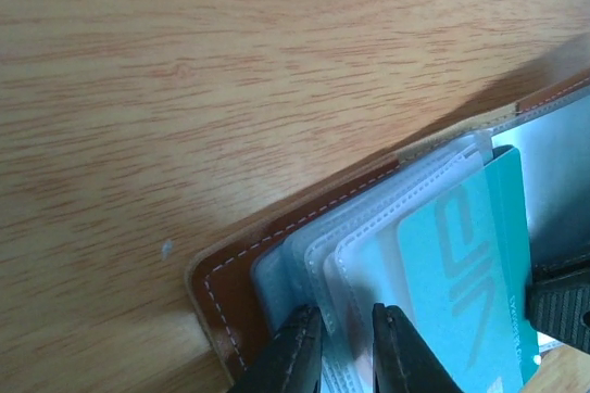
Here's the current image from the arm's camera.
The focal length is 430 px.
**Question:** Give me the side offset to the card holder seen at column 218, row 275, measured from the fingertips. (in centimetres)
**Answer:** 2.6 cm to the left.

